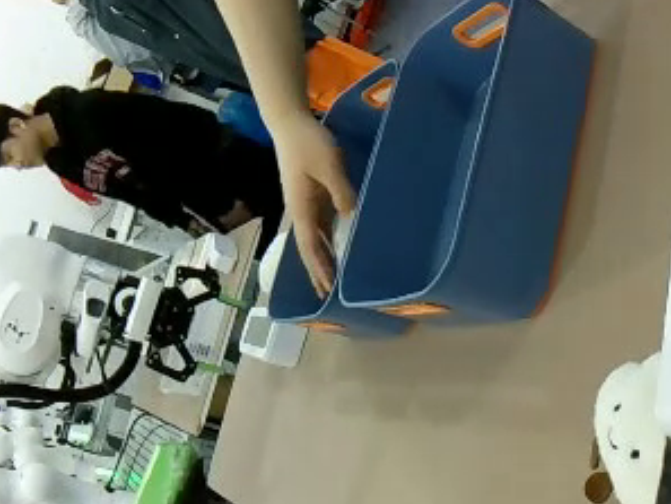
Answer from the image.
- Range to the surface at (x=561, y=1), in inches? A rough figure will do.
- approximately 29 inches
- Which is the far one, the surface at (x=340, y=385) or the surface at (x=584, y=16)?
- the surface at (x=340, y=385)
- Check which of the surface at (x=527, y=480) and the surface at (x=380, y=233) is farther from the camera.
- the surface at (x=380, y=233)
